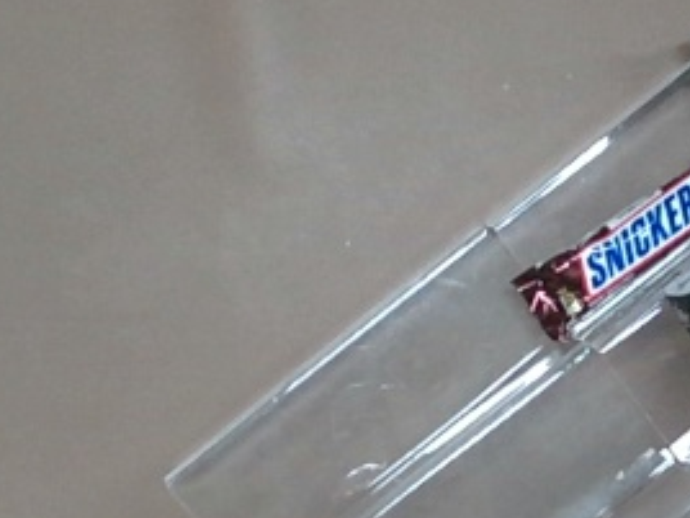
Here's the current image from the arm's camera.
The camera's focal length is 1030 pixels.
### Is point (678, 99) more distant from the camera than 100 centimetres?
no

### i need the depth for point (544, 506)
about 56.6 centimetres

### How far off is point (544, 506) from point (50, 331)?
about 29.6 centimetres

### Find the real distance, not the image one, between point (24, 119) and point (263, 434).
about 21.6 centimetres

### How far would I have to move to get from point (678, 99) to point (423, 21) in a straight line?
about 14.7 centimetres

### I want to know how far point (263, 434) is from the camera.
about 58.2 centimetres

